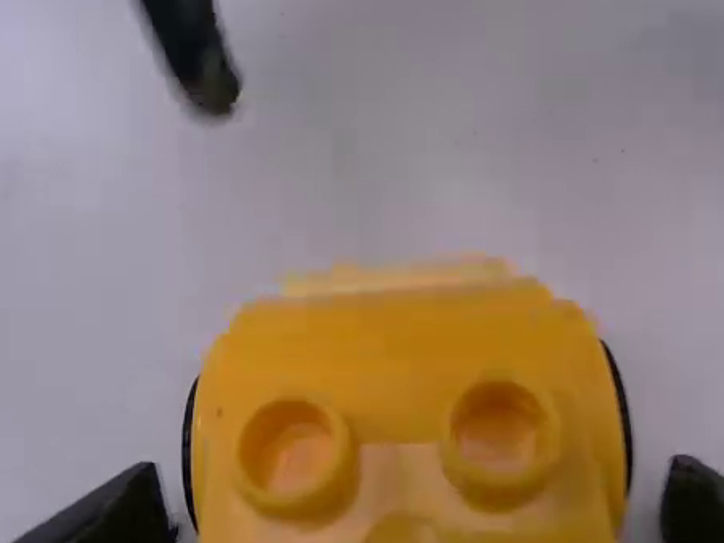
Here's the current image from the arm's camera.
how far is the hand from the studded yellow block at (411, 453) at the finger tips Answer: 0.030 meters in a straight line.
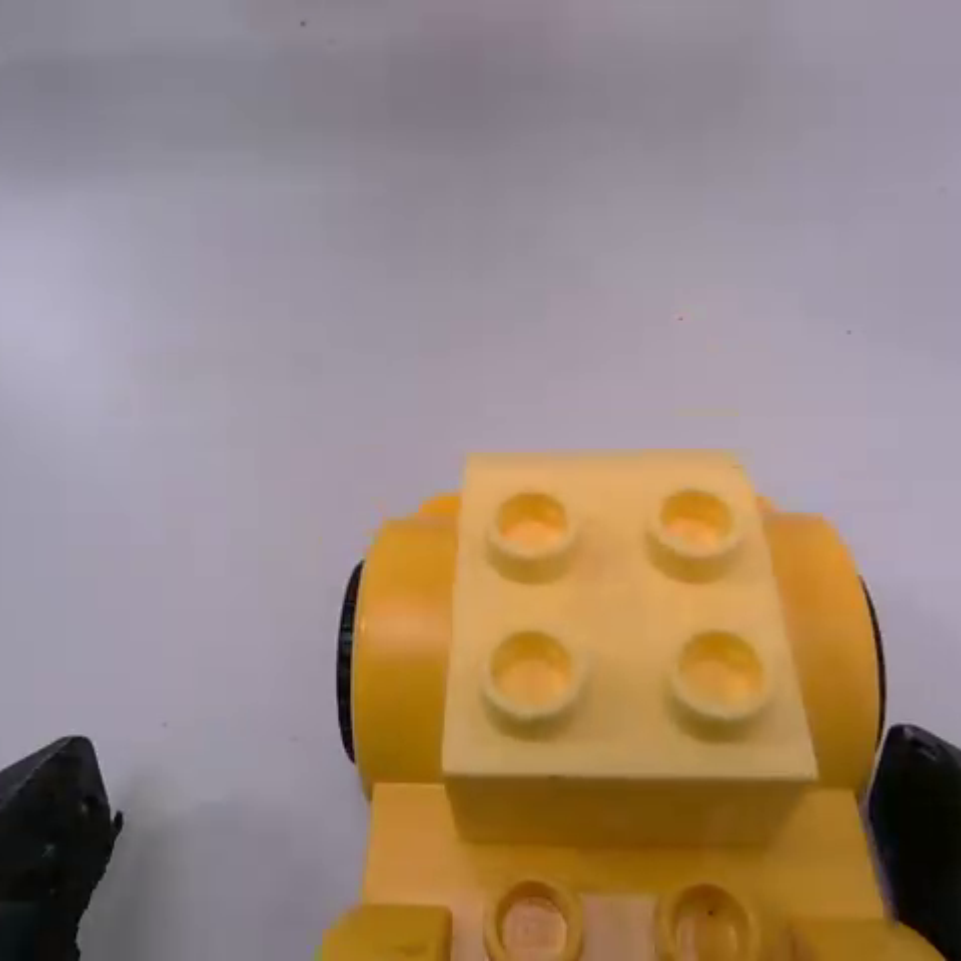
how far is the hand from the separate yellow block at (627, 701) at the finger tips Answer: 0.032 meters in a straight line.
